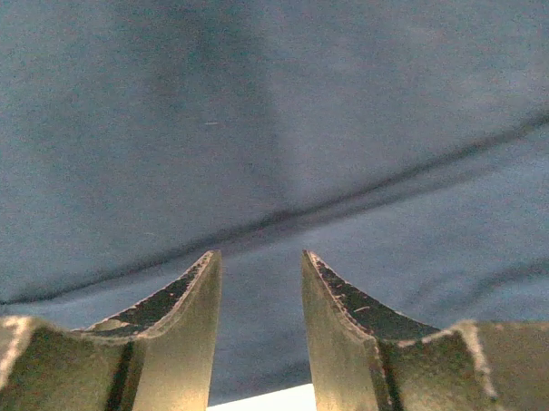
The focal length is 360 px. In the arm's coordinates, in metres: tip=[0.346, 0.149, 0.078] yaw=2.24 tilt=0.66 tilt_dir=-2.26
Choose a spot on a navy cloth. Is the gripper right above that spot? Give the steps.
Navy cloth: at (259, 118)
Spot straight below the gripper: (278, 219)
Offset right in the image: about -0.010 m
Offset up in the image: about 0.058 m
Image right, in the arm's axes = (cos(yaw), sin(yaw)) = (cos(2.24), sin(2.24)) = (-0.620, 0.784)
Image up, in the arm's axes = (-sin(yaw), cos(yaw)) = (-0.784, -0.620)
Move = offset right * image right + offset up * image up = -0.010 * (-0.620, 0.784) + 0.058 * (-0.784, -0.620) = (-0.039, -0.044) m
Target = tip + move = (0.346, 0.149) + (-0.039, -0.044) = (0.307, 0.105) m
Distance to move = sqrt((-0.039)^2 + (-0.044)^2) = 0.059 m
Lined up (within 0.02 m)? 0.059 >= 0.02, so no
